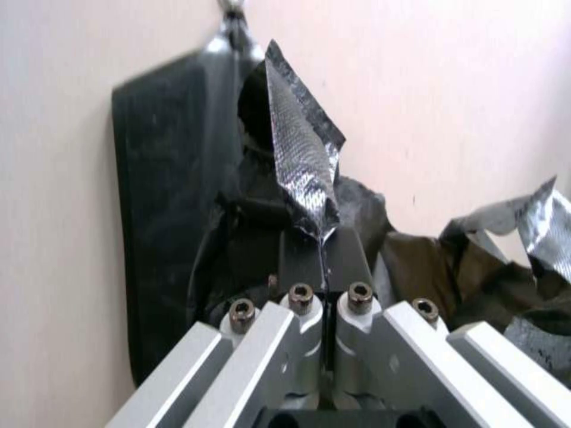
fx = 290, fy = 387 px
Question: The spot at pixel (513,46) nearer to the lens than the spot at pixel (176,60)? Answer in JSON.
Answer: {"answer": false}

Question: So how far away from us is the spot at pixel (301,227) in this picture (mm)? Answer in JSON.
Answer: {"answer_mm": 139}

Question: Find the distance between the spot at pixel (503,41) and the camera. (Unit: mm) Answer in JSON.
Answer: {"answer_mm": 697}

Question: How long would a straight line from the spot at pixel (35,352) to the spot at pixel (87,268) be (mm)? Answer in JSON.
Answer: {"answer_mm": 91}

Question: If you stretched a string from the spot at pixel (301,227) straight to the spot at pixel (176,60), how long would it be (mm)? Answer in JSON.
Answer: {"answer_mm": 291}

